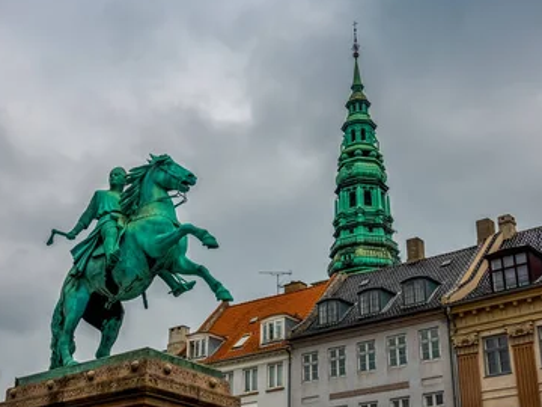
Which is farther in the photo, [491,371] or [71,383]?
[491,371]

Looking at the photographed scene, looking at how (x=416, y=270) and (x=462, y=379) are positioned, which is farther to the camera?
(x=416, y=270)

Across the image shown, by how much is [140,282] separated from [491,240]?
31.2m

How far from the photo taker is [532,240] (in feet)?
129

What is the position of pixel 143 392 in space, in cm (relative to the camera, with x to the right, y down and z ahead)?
(-163, 241, 1085)

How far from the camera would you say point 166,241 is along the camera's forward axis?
484 inches

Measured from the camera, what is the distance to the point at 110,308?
43.0 ft

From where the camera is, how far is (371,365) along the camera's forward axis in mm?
38446

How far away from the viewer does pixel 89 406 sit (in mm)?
11371

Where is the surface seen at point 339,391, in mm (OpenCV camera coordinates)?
(3100, 8512, 38906)

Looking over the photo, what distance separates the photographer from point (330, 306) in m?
41.7

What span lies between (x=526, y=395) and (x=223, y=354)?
17.1 metres

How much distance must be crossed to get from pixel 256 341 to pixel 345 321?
6075 mm

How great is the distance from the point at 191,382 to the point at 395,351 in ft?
89.7

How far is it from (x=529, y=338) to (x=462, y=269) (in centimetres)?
642

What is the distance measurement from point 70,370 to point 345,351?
28.6 m

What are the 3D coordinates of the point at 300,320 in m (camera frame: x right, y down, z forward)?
(1.50, 6.00, 43.92)

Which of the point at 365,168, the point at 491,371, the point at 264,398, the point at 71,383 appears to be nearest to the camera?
the point at 71,383

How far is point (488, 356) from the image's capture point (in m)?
35.0

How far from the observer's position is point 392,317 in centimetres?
3818

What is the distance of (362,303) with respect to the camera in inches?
1597

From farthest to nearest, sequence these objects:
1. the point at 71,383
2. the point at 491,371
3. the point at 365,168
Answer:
the point at 365,168
the point at 491,371
the point at 71,383

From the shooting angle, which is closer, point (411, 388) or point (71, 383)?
point (71, 383)
